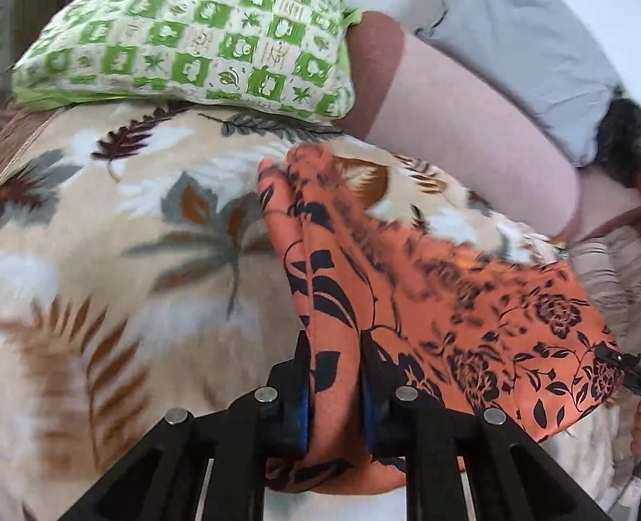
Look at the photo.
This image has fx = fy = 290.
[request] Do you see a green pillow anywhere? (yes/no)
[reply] yes
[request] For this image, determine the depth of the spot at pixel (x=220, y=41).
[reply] approximately 25.1 cm
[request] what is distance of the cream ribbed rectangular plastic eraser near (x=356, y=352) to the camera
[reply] not in this picture
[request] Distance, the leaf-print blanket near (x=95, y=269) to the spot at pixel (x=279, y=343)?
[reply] approximately 16.9 cm
